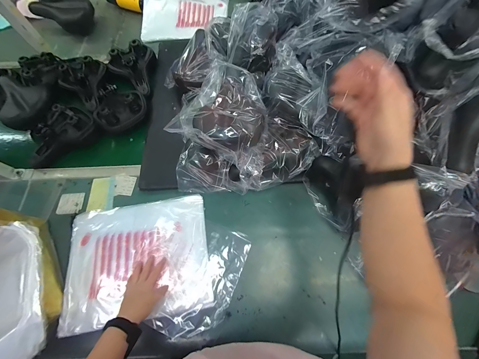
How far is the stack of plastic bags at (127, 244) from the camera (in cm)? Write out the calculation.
Endpoints: (65, 278), (208, 278)
Real size ~ 40.0 cm
Apparent size = 208 - 65 = 143 px
Focal length ~ 210 px
Distance = focal length * real size / apparent size = 210 * 40.0 / 143 = 58.7 cm
